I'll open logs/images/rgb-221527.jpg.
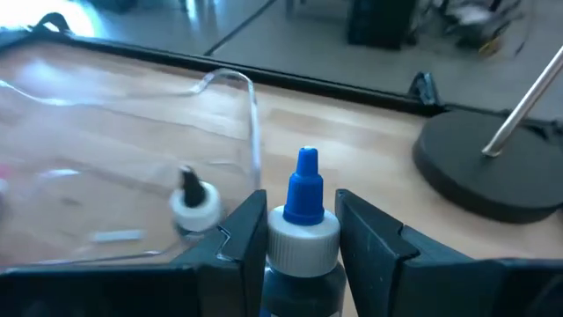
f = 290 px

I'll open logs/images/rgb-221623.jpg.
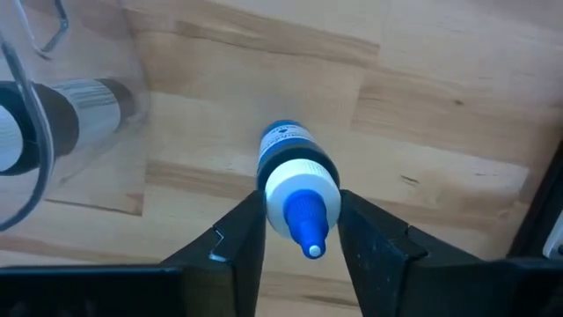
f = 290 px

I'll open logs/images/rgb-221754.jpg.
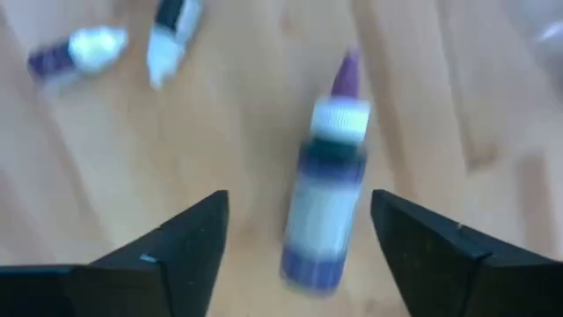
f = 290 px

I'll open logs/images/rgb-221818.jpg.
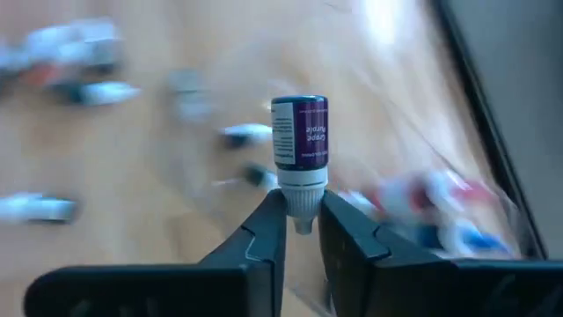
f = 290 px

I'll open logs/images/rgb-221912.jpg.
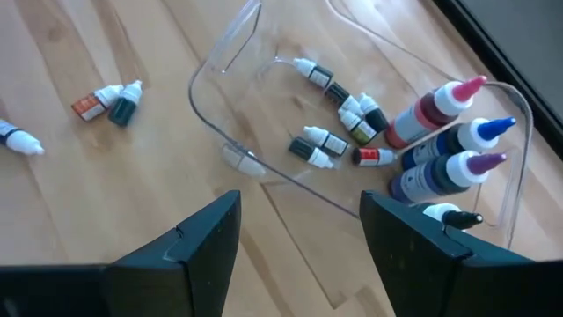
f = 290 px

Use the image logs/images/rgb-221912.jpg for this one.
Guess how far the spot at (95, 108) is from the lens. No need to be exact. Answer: I'd estimate 272 mm.
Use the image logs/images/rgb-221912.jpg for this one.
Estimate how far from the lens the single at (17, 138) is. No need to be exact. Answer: Roughly 255 mm from the viewpoint.
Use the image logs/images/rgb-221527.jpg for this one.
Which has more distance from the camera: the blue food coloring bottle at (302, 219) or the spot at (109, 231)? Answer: The spot at (109, 231) sits farther back.
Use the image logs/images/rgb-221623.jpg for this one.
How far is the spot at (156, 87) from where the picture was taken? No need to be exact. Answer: I'd estimate 178 mm.
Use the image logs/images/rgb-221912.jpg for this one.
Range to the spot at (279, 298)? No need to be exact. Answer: Roughly 260 mm.
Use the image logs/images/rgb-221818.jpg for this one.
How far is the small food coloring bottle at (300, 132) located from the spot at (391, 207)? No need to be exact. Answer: ~210 mm
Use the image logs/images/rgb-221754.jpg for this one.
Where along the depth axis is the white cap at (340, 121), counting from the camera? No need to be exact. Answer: Somewhere near 132 mm.
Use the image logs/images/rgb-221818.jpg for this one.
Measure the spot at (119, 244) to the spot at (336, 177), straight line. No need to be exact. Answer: Somewhere around 205 mm.
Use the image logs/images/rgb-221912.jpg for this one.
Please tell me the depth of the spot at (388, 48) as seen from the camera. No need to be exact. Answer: Roughly 372 mm from the viewpoint.
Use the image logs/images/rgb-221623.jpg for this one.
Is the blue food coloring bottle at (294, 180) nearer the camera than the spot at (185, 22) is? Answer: yes
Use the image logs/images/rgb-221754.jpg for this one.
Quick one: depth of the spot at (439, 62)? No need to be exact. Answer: Roughly 152 mm from the viewpoint.
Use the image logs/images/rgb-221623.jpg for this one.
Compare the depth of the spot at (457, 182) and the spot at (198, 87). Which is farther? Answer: The farther one is the spot at (457, 182).
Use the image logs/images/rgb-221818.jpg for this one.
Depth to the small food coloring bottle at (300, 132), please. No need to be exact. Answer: The camera is 91 mm from the small food coloring bottle at (300, 132).
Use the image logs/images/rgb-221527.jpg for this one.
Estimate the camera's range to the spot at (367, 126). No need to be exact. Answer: I'd estimate 380 mm.
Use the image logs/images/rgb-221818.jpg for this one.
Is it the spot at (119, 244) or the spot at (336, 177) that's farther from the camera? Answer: My answer is the spot at (336, 177).
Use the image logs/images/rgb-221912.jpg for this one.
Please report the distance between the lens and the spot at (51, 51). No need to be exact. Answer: It's about 289 mm away.
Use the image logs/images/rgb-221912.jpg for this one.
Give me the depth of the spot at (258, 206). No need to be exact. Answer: Its depth is about 282 mm.
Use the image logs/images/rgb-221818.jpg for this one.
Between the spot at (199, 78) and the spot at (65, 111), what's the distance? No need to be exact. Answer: Just about 111 mm.
